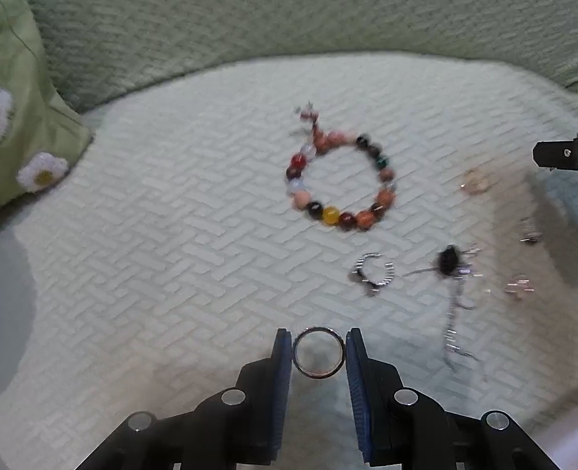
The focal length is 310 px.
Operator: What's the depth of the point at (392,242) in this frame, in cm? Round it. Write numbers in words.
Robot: eighteen centimetres
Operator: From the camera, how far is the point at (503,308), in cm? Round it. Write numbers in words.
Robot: seventeen centimetres
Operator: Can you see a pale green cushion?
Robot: yes
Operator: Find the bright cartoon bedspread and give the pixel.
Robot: not found
